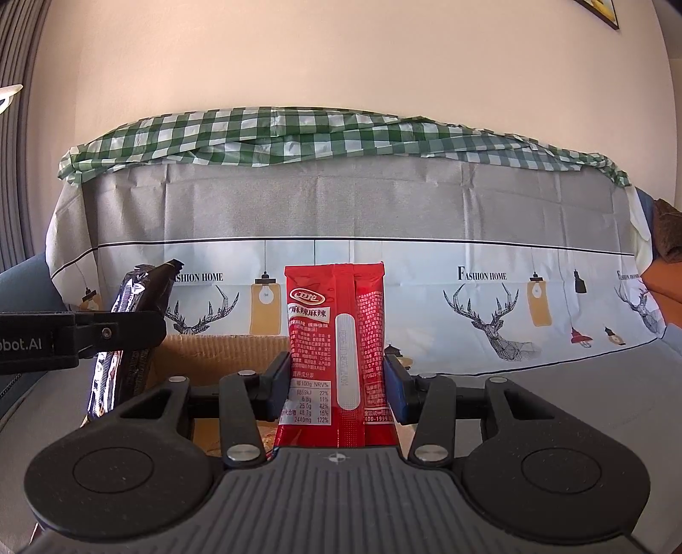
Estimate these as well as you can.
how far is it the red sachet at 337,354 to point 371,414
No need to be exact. 3 cm
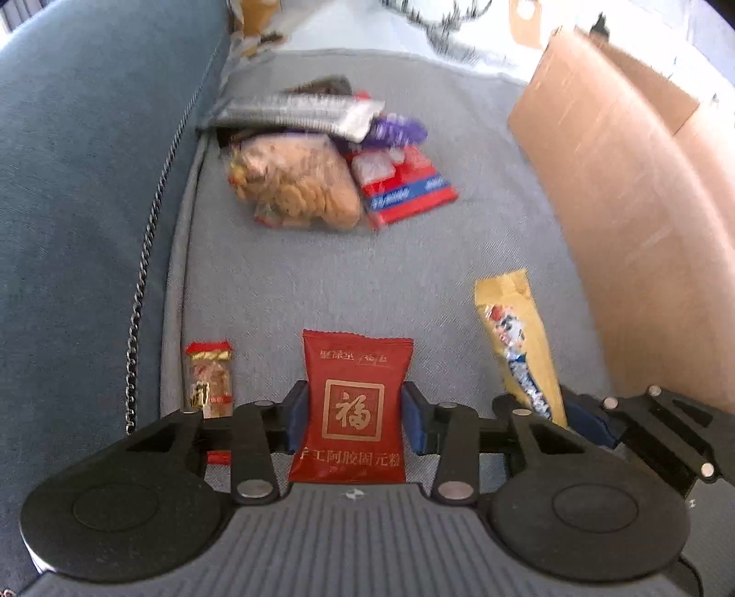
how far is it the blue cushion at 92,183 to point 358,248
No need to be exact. 16 cm
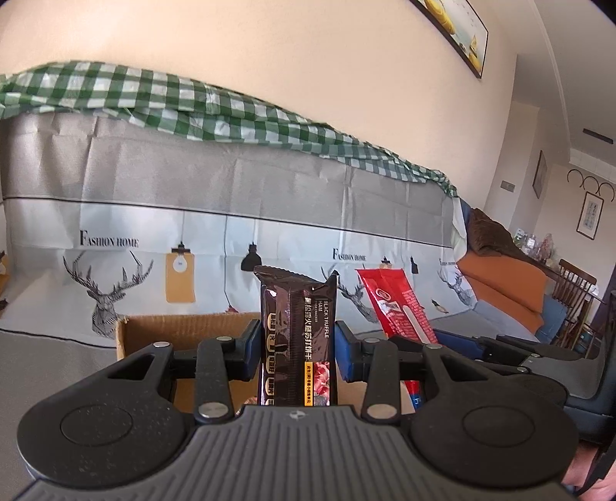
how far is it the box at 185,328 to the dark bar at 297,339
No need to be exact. 24 cm
